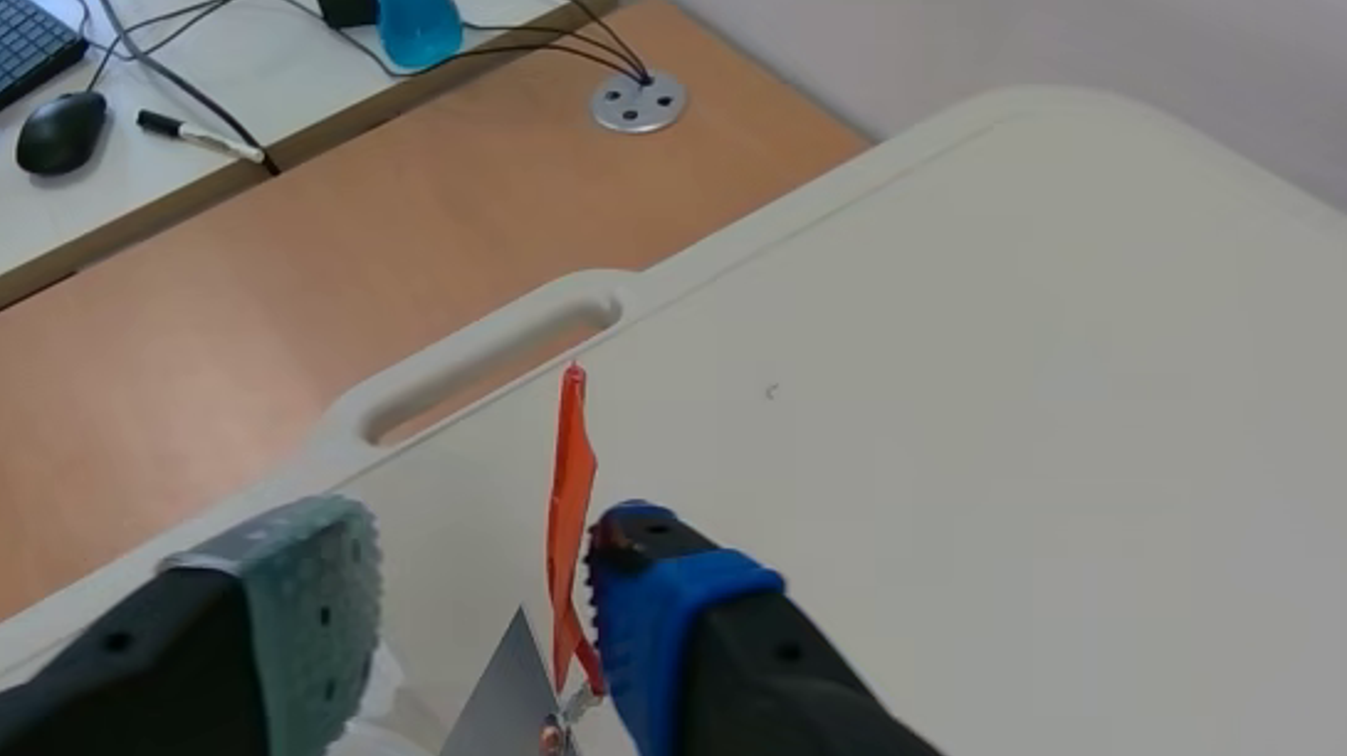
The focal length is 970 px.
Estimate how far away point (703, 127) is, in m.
0.730
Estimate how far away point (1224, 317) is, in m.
0.309
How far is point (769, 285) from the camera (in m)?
0.340
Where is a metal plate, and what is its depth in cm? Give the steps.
Pixel: (633, 109)
Edge pixels: (591, 101), (685, 101)
Apparent size = 685 − 591 = 94 px
Real size ≈ 7.4 cm
Depth = focal length × real size / apparent size = 970 × 7.4 / 94 = 76.4 cm
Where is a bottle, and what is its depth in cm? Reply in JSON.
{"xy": [418, 18], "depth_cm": 78.8}
